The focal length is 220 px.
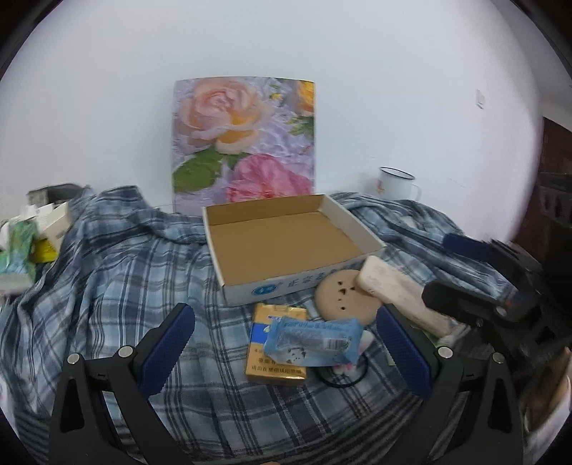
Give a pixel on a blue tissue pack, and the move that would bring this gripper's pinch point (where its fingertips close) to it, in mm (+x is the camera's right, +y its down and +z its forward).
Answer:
[313,342], offset (22, 45, 31)

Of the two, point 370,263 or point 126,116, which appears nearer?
point 370,263

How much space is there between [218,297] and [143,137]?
0.384 m

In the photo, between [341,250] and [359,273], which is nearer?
[359,273]

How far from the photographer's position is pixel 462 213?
3.059 ft

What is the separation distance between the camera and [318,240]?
364 mm

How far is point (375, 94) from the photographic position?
488 mm

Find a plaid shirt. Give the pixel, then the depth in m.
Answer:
[118, 272], 0.235 m

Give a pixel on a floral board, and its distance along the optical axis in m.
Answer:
[243,140], 0.390 m

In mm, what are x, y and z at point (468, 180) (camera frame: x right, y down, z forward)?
(948, -316, 824)

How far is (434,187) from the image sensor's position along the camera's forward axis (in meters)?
0.751

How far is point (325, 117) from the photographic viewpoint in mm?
490

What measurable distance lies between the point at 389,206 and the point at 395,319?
0.461 m

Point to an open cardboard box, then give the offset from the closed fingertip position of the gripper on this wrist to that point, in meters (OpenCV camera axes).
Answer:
(282,288), offset (-0.003, 0.020, 0.122)

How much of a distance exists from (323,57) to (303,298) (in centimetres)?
53.7

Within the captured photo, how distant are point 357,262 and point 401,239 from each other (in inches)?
5.58

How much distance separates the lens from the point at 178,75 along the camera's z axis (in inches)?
12.56

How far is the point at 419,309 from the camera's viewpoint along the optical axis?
0.705 feet

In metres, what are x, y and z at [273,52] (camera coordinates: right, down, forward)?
(-0.027, -0.416, 0.356)

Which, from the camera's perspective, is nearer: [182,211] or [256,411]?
[256,411]

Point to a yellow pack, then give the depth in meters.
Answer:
(275, 365), 0.169 meters

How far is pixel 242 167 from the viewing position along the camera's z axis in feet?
1.331

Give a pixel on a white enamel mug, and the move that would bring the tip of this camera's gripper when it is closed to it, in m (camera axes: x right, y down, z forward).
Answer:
(395, 182), offset (0.280, -0.184, 0.374)
